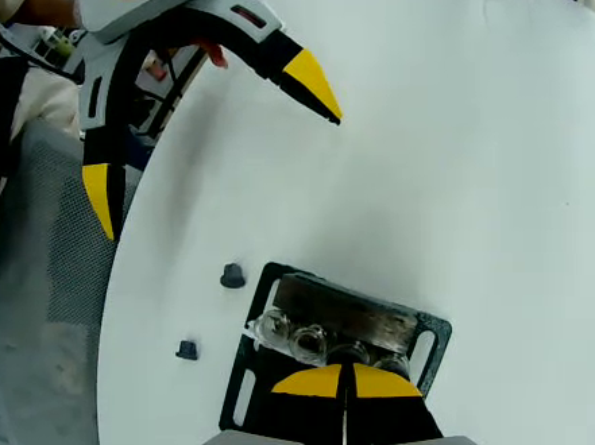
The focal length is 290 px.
farther from lens, point (564,122) or point (130,157): point (130,157)
point (220,410) or point (124,367) nearer camera: point (220,410)
distance from camera to point (200,149): 26 cm
point (386,74) distance to camera: 22 cm
point (231,281) depth: 20 cm
